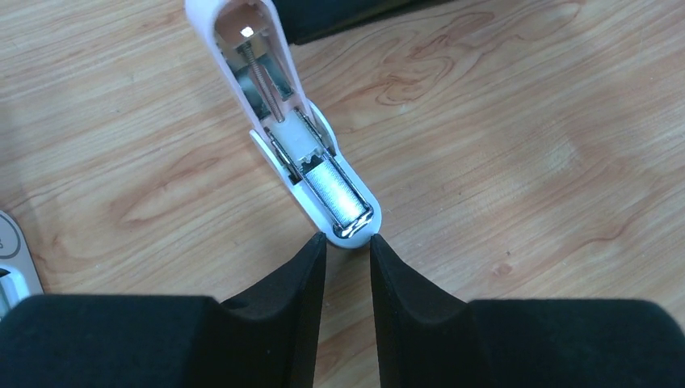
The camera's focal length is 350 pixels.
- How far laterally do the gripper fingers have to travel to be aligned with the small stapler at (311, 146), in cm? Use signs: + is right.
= -1.5
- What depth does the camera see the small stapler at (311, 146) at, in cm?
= 14.4
